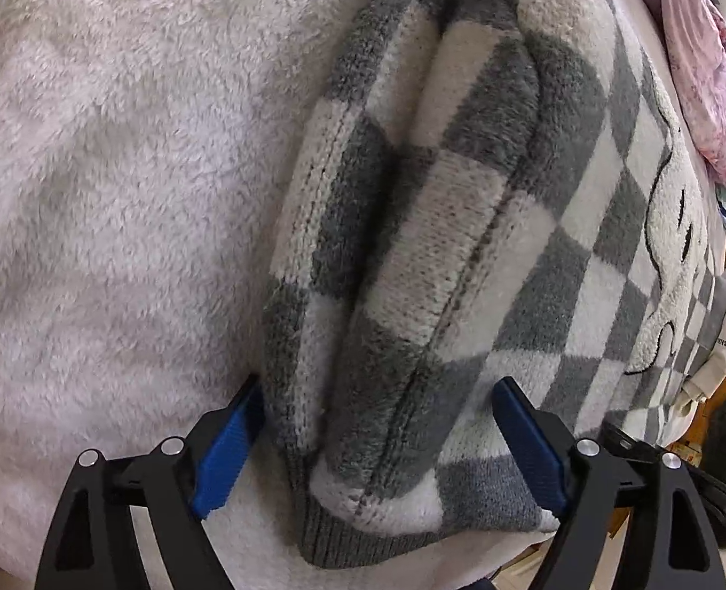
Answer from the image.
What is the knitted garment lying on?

A pale, fuzzy blanket

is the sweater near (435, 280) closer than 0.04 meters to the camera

no

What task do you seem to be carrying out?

You seem to be handling or folding a piece of knitwear.

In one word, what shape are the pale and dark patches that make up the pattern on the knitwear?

Squares

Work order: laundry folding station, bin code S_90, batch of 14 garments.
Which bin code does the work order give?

S_90

